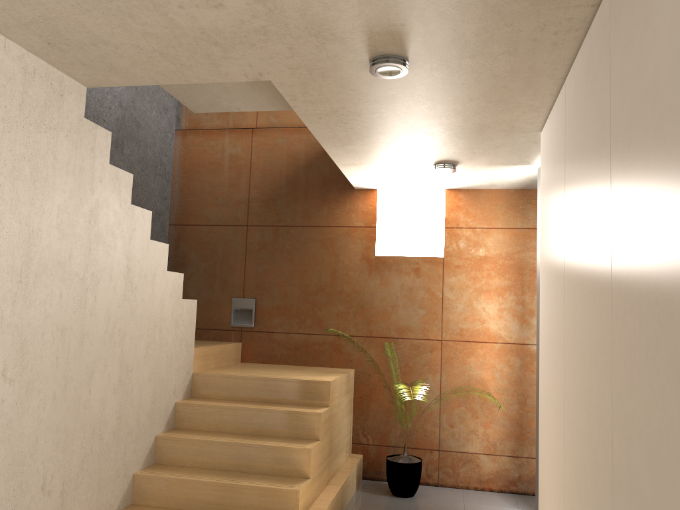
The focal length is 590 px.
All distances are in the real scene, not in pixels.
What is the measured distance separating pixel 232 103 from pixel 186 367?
6.27 feet

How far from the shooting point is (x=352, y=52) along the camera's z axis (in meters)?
2.53

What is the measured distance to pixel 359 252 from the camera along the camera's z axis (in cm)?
525

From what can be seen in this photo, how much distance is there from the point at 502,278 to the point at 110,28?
3643mm

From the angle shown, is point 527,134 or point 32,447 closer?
point 32,447

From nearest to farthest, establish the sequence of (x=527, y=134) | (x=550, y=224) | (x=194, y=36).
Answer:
(x=194, y=36)
(x=550, y=224)
(x=527, y=134)

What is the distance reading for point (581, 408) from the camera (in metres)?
2.22

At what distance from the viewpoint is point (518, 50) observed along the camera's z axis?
2454mm

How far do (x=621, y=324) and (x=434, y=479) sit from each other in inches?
143

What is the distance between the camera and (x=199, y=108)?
422cm

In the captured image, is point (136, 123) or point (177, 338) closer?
point (177, 338)

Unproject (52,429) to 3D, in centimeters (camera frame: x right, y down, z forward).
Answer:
(-140, 85, 286)

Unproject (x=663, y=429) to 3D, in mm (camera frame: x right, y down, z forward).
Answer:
(741, 400, 1351)

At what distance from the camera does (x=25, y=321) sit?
267 cm

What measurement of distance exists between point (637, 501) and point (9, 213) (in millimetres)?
2570

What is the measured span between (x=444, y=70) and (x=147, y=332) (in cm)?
239

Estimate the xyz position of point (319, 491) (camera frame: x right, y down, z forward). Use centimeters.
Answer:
(-13, 156, 389)

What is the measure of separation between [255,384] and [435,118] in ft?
7.46

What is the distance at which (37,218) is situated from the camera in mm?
2729

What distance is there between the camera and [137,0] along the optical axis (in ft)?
7.13

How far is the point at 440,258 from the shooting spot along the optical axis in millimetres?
5106

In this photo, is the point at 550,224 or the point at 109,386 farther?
the point at 109,386

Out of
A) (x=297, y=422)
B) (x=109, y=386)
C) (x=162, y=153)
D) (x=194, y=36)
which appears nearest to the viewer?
(x=194, y=36)
